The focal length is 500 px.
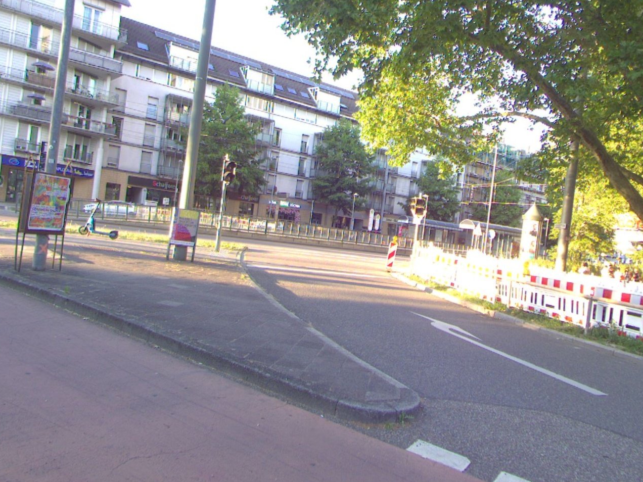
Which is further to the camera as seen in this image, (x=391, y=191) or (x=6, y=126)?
(x=391, y=191)

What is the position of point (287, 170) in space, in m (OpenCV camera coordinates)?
(-4.02, -8.43, 61.77)

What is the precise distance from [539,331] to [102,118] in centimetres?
4969

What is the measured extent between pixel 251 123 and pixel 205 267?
161 ft

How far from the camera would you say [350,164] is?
57543mm

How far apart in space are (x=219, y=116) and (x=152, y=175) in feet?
32.9

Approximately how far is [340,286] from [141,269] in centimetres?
514

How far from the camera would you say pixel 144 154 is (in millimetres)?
53494

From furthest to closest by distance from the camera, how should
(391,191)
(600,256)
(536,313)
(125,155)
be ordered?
(391,191) → (125,155) → (600,256) → (536,313)

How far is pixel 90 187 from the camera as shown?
5076 centimetres

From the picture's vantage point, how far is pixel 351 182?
5698cm

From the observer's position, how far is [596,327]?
1004 centimetres

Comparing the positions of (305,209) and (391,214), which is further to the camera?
(391,214)

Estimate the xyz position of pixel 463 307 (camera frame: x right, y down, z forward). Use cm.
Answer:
(364, 164, 1256)

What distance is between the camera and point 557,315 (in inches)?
439

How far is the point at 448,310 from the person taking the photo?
454 inches

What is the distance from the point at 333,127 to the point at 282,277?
162ft

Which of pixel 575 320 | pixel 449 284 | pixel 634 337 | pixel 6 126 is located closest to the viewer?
pixel 634 337

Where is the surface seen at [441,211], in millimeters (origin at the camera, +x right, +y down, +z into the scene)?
(16180, -3796, 66010)

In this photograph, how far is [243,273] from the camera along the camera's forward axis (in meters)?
12.5

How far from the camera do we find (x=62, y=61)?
8.23 meters

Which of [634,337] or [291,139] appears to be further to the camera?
[291,139]

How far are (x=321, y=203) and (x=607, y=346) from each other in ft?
179
